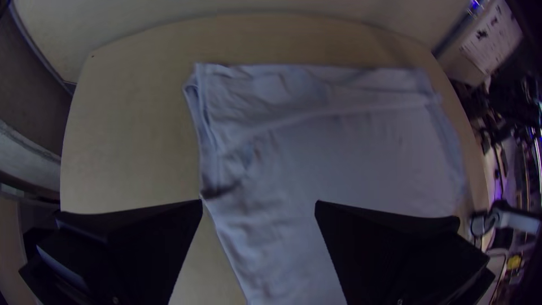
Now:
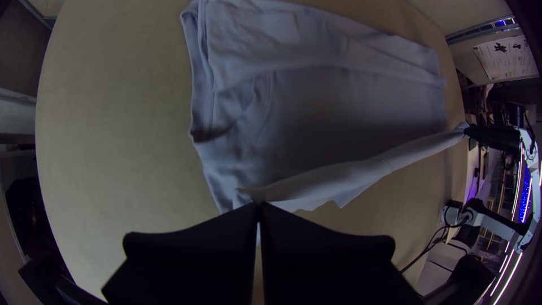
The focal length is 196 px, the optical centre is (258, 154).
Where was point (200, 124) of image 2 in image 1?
[209, 185]
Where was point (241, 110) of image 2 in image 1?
[244, 170]
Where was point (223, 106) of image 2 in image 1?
[227, 167]
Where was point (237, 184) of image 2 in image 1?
[246, 237]
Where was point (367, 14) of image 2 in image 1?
[349, 57]
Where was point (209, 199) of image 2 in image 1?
[221, 251]
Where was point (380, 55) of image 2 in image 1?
[367, 92]
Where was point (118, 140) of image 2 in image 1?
[136, 200]
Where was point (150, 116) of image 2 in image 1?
[164, 179]
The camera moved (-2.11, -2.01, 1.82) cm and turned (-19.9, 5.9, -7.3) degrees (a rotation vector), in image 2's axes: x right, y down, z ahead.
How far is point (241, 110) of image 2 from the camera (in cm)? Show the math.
Same point in image 1: (244, 170)
Lens distortion: small
With the camera's turn undone = (244, 170) rotated by (19.9, -5.9, 7.3) degrees = (225, 97)
Disparity in x = 225 - 241 = -16 px
Pixels from centre = 225 - 258 = -33 px
Depth = (focal length · move right - pixels from centre · move ahead) / disparity = (196 · (-2.11) - (-33) · 1.82) / (-16) = (-413.56 - (-60.06)) / (-16) = -353.5 / (-16) = 22.1 cm
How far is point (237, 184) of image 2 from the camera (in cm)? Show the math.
Same point in image 1: (246, 237)
Lens distortion: too large to triangulate
Depth by eye ≈ 21.9 cm
